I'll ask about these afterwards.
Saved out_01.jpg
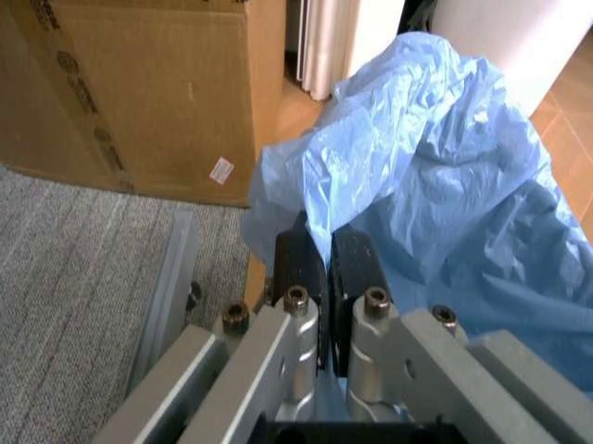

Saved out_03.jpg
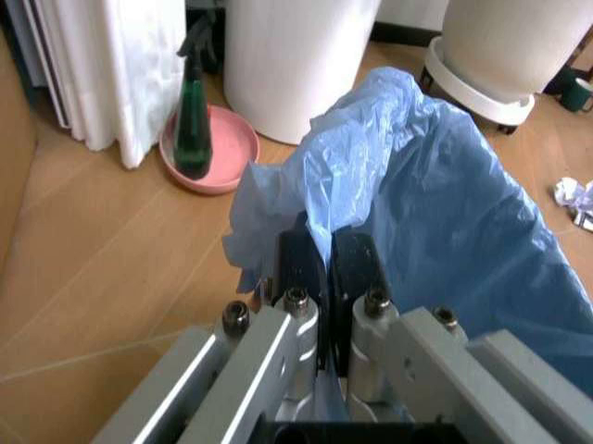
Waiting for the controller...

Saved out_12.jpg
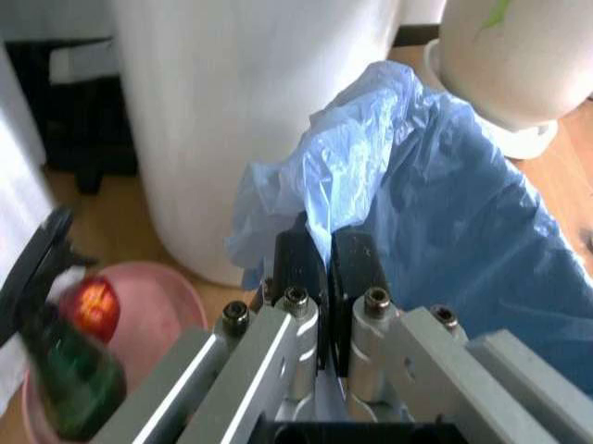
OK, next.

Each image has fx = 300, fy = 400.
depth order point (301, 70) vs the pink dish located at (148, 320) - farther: the pink dish located at (148, 320)
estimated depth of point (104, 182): 535 mm
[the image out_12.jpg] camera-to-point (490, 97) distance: 734 mm
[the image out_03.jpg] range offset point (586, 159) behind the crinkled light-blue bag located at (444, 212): 929 mm
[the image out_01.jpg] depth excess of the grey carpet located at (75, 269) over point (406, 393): 442 mm
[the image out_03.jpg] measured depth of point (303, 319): 91 mm
